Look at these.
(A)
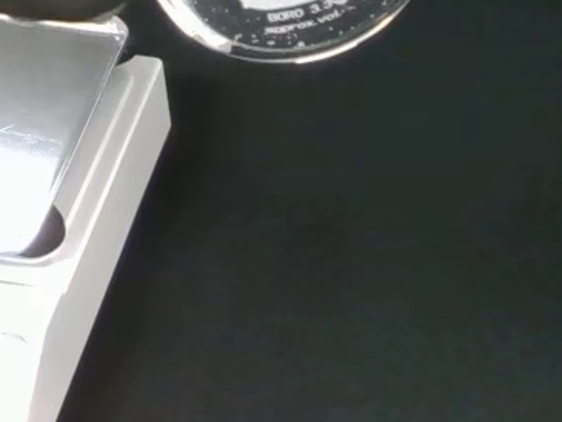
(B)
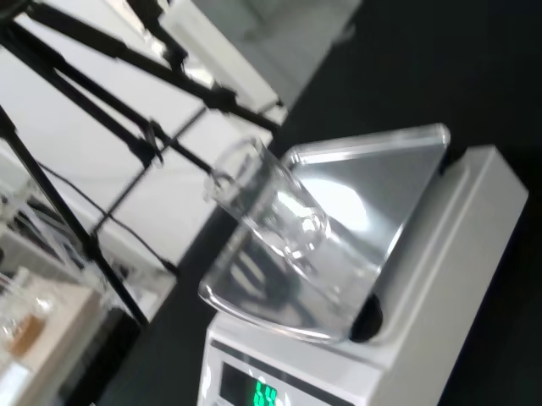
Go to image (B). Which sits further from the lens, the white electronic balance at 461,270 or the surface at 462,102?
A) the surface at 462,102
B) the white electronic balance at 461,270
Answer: A)
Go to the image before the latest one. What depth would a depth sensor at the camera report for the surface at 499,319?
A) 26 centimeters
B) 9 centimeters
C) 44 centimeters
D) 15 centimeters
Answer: C)
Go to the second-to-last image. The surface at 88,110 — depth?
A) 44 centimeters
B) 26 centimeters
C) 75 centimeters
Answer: A)
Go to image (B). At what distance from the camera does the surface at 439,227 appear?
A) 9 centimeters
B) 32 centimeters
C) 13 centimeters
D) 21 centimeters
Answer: B)
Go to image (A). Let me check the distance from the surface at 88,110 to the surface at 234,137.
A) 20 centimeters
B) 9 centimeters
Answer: B)
